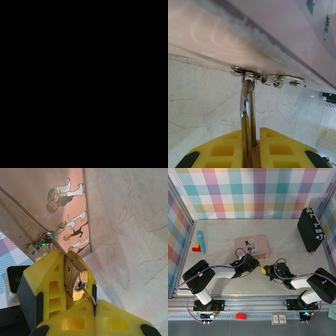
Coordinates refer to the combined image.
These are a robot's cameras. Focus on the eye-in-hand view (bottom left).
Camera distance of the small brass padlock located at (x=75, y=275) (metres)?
Approximately 0.109 metres.
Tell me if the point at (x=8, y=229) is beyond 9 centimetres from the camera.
Yes.
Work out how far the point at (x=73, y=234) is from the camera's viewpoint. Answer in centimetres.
Approximately 19.4 centimetres.
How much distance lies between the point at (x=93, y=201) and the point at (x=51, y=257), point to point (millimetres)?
Approximately 69 millimetres.
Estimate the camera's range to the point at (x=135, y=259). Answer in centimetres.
Approximately 13.4 centimetres.
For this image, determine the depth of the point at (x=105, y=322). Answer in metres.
Approximately 0.068 metres.
